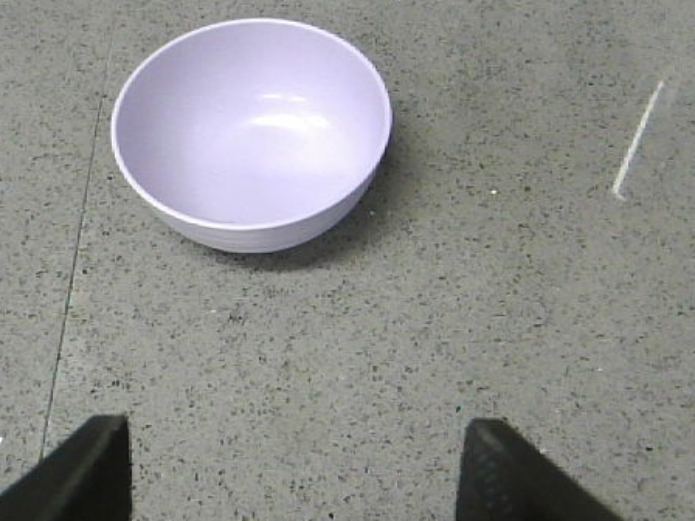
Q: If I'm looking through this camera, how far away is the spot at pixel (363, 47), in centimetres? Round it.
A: 47cm
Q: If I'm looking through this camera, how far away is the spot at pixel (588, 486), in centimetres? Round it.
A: 33cm
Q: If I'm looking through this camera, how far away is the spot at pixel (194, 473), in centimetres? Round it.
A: 33cm
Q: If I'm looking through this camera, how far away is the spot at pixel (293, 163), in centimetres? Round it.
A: 41cm
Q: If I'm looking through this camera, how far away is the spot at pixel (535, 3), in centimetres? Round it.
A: 50cm
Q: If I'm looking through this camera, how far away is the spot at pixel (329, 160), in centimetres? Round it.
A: 41cm
